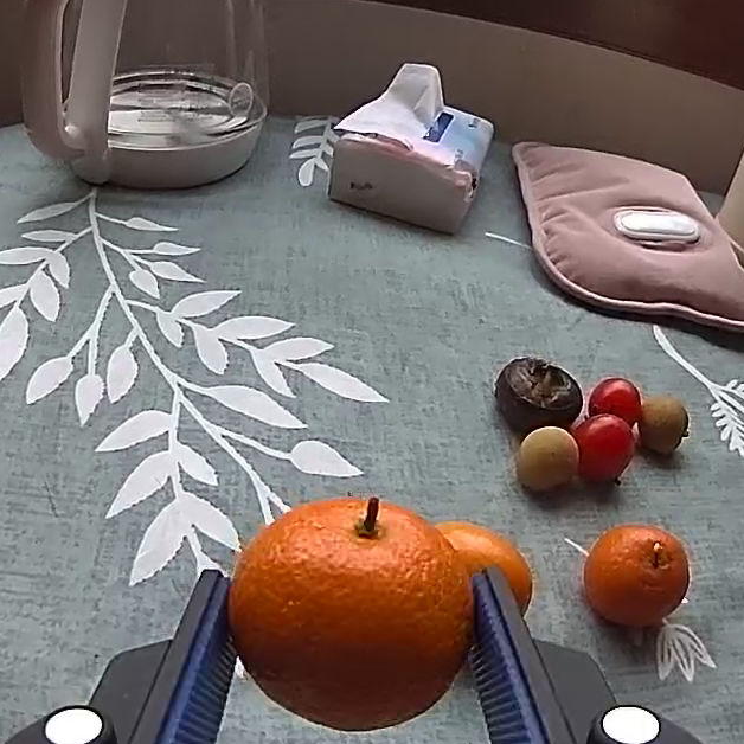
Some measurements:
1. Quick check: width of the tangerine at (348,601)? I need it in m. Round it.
0.04 m
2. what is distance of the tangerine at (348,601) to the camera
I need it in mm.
103 mm
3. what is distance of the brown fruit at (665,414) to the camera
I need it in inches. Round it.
13 in
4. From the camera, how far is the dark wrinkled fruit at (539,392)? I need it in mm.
324 mm
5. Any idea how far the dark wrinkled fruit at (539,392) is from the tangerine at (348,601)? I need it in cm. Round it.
24 cm
